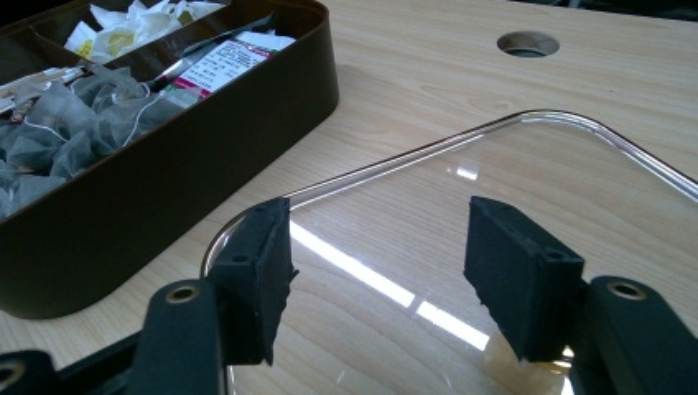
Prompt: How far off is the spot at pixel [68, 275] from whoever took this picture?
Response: 164 millimeters

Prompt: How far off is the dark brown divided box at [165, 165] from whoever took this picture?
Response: 177 millimeters

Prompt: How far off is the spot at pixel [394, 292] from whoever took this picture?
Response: 168 millimeters

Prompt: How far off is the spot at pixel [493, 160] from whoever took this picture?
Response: 217 millimeters

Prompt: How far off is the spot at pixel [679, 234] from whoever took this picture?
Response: 171 millimeters

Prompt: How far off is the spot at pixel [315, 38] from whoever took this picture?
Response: 222 millimeters

